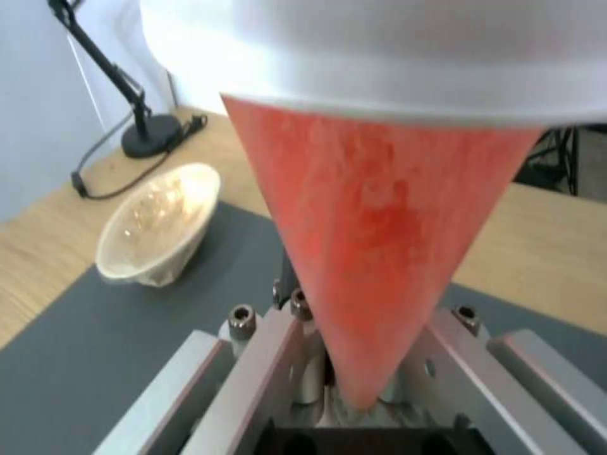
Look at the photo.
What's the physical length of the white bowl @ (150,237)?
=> 210 millimetres
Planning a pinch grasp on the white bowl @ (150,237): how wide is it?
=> 131 millimetres
